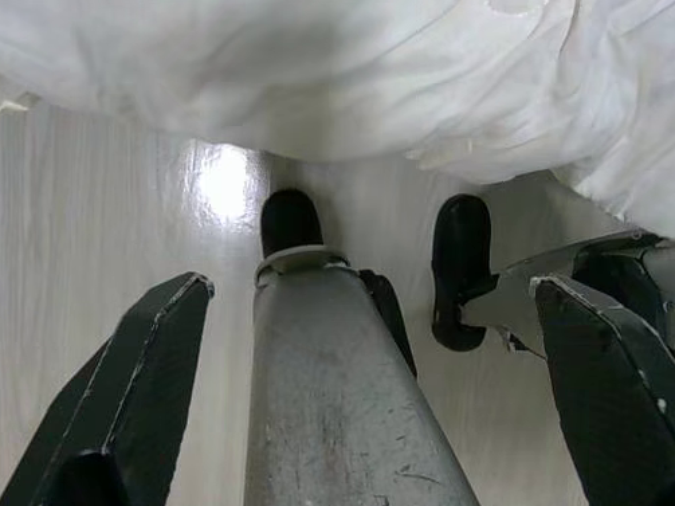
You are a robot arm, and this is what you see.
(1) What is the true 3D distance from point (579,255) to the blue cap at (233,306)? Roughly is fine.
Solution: Not in this picture
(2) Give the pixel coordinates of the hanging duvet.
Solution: (306,38)
